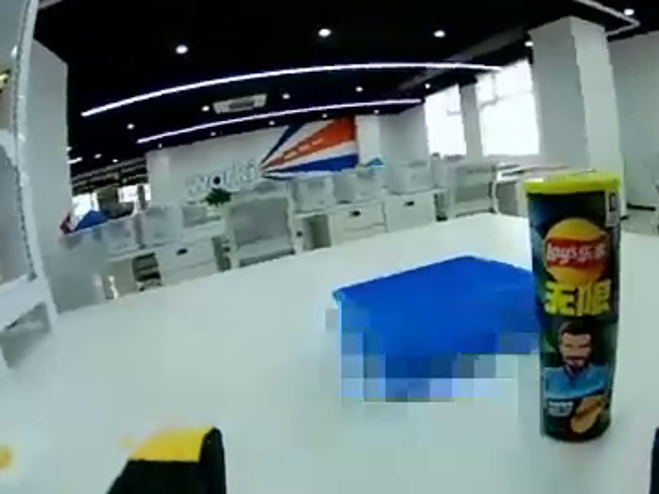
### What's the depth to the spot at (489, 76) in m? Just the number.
5.10

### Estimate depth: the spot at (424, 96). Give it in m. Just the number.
5.82

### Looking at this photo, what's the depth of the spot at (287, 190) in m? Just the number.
2.53

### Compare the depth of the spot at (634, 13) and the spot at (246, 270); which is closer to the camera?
spot at (246, 270)

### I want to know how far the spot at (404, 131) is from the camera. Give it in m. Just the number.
5.94

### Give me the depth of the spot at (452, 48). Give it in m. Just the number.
5.02

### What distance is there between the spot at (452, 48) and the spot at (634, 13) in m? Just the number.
2.73

